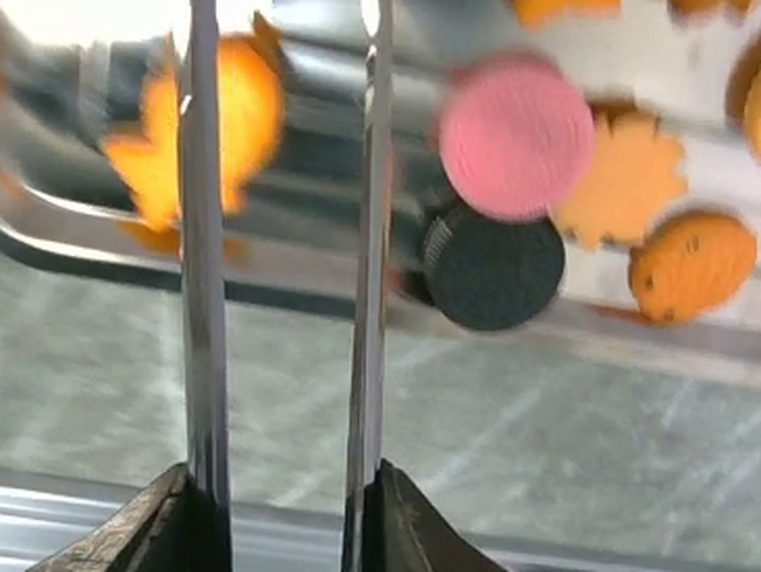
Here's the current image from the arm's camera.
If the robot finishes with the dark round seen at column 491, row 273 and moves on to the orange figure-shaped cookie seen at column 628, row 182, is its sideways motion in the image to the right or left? Right
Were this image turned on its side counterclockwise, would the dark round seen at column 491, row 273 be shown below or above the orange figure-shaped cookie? Below
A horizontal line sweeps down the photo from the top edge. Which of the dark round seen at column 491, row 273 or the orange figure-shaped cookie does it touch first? The orange figure-shaped cookie
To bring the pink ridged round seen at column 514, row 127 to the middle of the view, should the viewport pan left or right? Right
